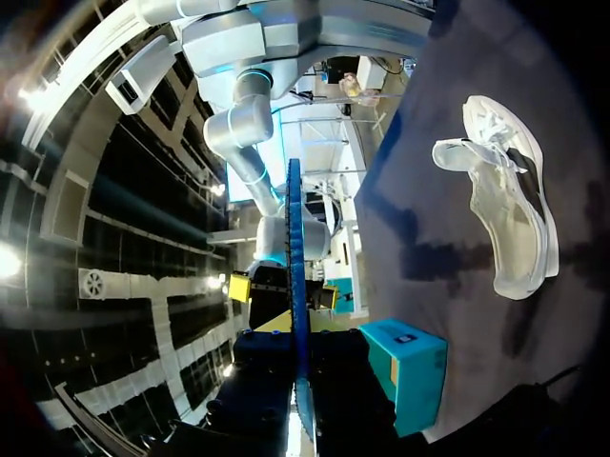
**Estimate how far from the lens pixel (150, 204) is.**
In camera coordinates, pixel (150, 204) has a depth of 132.3 inches.

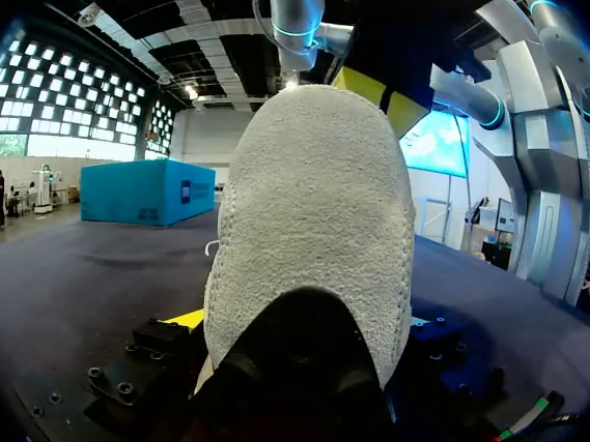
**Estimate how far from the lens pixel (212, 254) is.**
In camera coordinates, pixel (212, 254) has a depth of 10.9 inches.

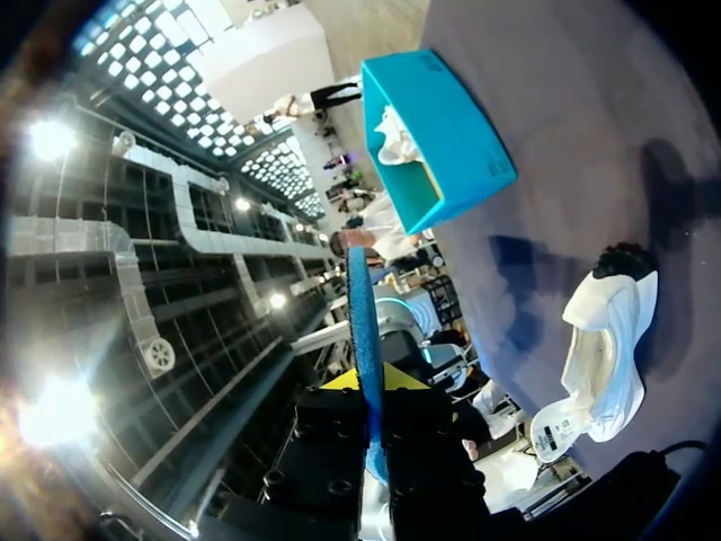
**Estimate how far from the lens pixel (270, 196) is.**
In camera coordinates, pixel (270, 196) has a depth of 277.2 inches.

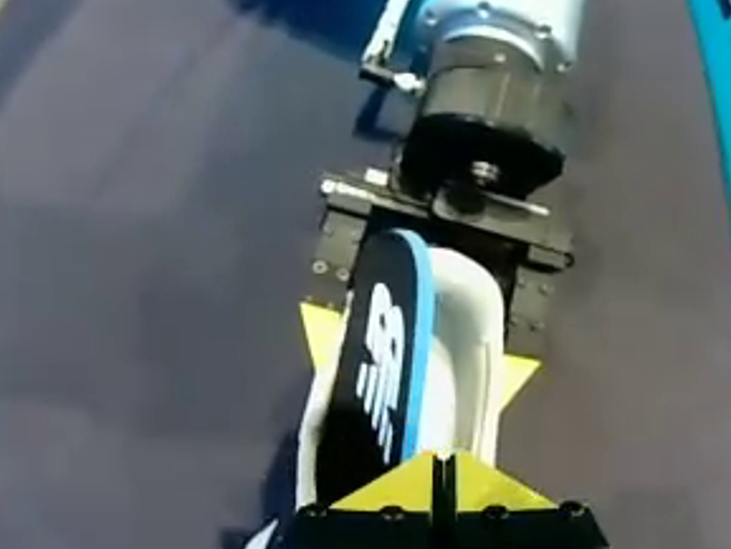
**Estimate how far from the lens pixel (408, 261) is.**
In camera coordinates, pixel (408, 261) has a depth of 6.6 inches.

